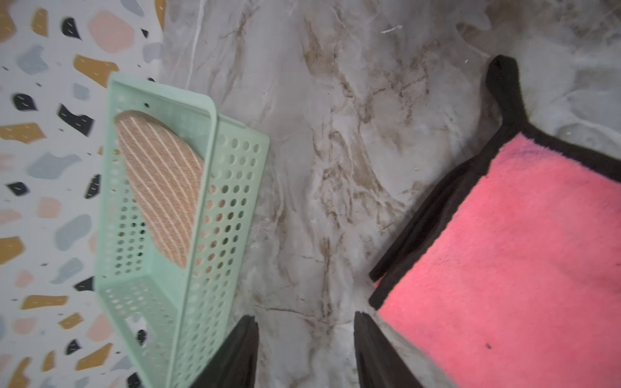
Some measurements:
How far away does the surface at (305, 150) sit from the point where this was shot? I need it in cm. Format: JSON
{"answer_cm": 22.8}
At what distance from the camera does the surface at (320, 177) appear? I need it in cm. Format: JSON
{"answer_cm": 22.0}
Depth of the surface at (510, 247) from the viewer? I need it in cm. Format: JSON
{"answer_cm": 14.2}
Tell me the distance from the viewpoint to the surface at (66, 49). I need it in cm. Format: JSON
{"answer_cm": 31.3}
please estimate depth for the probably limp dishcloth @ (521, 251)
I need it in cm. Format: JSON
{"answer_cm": 14.0}
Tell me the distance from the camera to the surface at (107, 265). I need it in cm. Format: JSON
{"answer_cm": 36.1}
